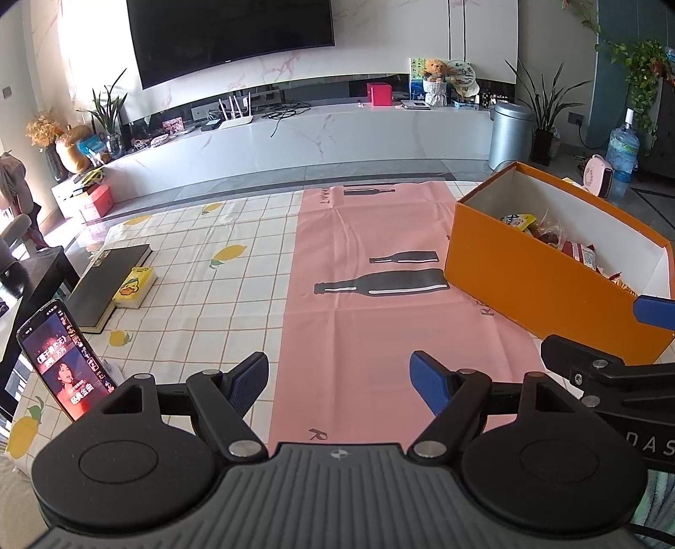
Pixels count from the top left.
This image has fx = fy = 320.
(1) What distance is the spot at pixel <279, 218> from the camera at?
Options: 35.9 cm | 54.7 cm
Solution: 54.7 cm
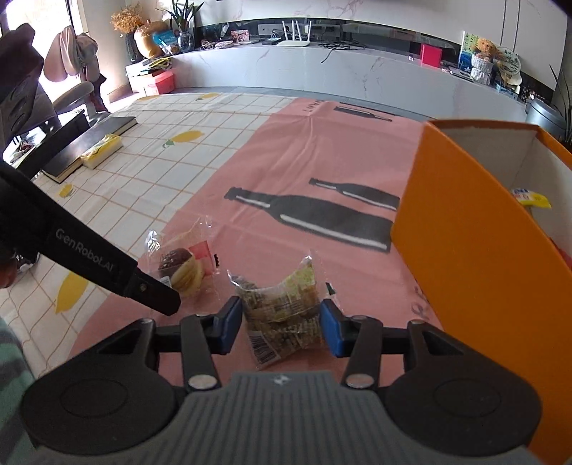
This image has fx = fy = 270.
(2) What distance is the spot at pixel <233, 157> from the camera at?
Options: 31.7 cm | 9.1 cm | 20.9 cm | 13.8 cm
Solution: 31.7 cm
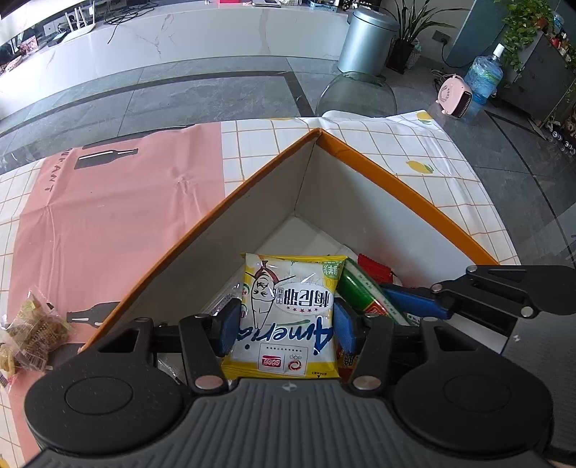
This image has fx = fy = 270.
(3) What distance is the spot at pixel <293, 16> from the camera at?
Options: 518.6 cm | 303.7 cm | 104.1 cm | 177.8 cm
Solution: 104.1 cm
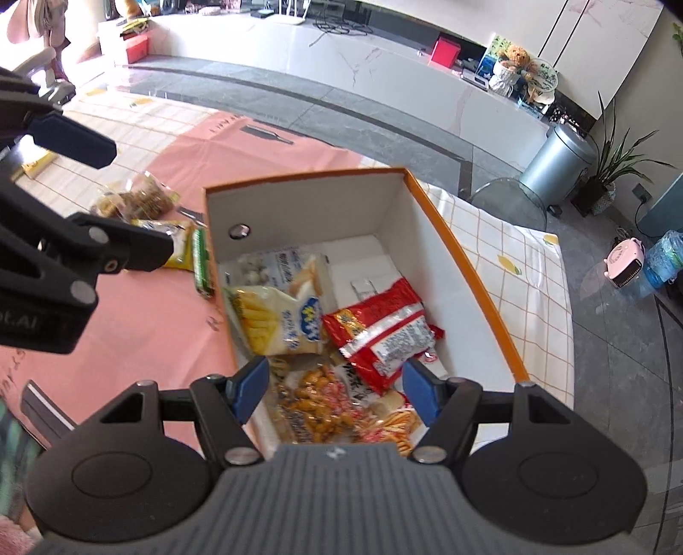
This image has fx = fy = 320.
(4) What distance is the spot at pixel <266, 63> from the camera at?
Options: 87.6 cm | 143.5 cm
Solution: 143.5 cm
